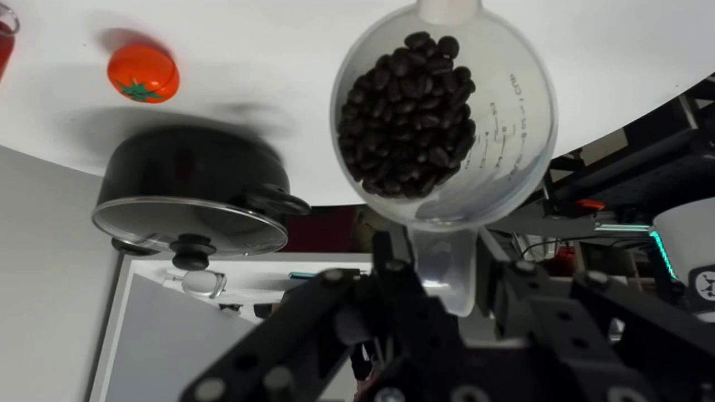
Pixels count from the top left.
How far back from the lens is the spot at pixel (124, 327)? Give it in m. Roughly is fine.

1.20 metres

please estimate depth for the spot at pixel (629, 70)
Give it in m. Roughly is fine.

0.40 metres

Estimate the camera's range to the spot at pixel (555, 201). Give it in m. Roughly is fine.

0.62 metres

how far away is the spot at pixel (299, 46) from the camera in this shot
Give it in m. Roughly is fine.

0.37 metres

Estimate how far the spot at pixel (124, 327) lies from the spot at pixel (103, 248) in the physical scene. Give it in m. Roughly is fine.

0.27 metres

